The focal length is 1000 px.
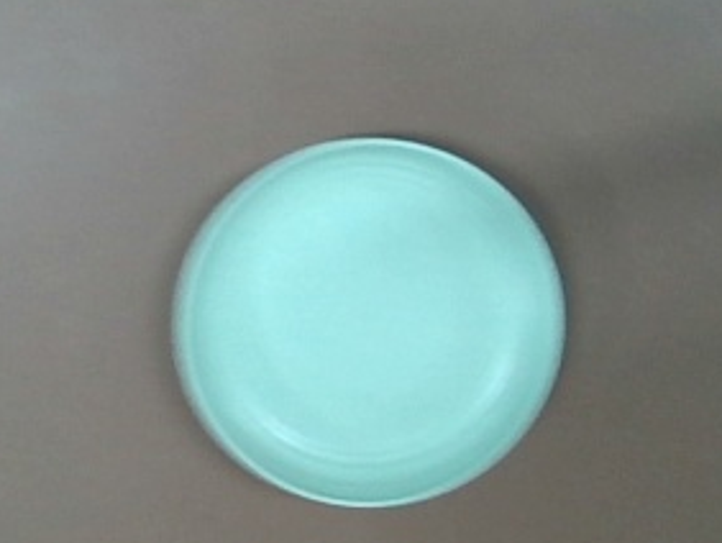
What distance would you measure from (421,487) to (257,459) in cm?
9.1

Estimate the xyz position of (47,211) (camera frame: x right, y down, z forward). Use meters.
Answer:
(-0.170, -0.033, 0.526)

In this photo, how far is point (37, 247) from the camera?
529 millimetres

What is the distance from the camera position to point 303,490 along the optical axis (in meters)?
0.544

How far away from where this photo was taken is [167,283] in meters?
0.539

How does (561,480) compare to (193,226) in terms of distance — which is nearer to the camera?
(193,226)

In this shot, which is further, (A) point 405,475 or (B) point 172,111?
(A) point 405,475

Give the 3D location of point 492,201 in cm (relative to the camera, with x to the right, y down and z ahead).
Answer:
(6.7, -3.6, 52.0)

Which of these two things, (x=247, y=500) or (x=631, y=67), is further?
(x=247, y=500)

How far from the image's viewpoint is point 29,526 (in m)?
0.562

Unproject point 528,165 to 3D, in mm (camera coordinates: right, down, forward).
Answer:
(88, -57, 539)

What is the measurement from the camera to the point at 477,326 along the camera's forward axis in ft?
1.802

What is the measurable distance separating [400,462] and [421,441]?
1.6 centimetres

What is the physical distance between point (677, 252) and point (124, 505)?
34.0 centimetres

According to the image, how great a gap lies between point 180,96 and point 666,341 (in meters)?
0.298

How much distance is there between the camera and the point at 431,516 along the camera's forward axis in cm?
57.6

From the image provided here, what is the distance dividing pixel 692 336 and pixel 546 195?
0.377 ft

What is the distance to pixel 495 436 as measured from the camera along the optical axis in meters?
0.548

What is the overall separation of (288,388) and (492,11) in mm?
229

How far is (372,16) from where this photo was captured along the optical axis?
51.7 centimetres

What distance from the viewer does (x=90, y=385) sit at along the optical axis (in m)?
0.547
